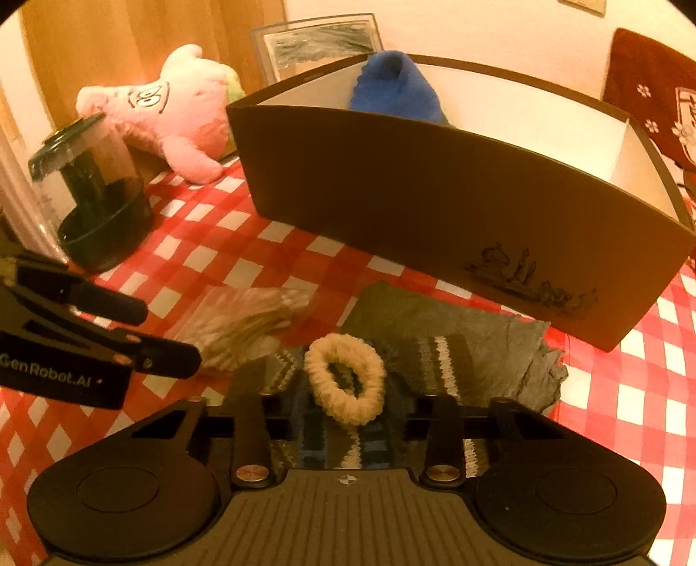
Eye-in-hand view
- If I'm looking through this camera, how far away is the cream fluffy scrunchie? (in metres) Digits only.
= 0.153
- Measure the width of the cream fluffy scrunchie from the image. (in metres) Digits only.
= 0.035
